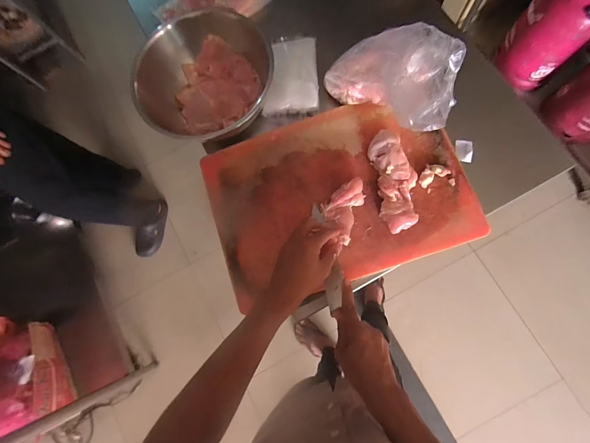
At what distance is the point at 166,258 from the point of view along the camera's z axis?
1428mm

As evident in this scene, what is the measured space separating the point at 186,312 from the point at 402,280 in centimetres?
106.8

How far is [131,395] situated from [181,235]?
764 millimetres

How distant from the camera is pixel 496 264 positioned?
124.8cm

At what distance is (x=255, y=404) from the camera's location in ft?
4.034

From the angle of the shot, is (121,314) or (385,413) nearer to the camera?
(385,413)

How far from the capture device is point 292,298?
16.92 inches

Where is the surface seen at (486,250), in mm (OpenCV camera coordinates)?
(832, 127, 1254)

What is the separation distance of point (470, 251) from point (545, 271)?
0.317 metres

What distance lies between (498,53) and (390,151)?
4.379 feet

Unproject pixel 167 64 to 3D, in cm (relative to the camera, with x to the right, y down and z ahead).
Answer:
(-25.3, -31.2, 57.5)

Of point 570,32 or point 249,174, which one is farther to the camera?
point 570,32

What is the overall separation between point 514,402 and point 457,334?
32.2 centimetres

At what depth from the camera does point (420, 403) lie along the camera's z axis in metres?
1.157

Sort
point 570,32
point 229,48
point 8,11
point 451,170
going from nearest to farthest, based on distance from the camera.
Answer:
point 451,170 → point 229,48 → point 570,32 → point 8,11

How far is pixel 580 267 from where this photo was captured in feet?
4.046

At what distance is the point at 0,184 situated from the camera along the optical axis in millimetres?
950

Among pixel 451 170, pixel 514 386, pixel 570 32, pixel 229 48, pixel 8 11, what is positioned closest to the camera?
pixel 451 170

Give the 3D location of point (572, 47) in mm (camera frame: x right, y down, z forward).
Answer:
(1068, -669, 1112)

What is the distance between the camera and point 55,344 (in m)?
1.103

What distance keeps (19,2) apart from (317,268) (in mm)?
2153

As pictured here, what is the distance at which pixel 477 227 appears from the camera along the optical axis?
0.508 metres

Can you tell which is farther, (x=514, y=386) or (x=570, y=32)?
(x=514, y=386)
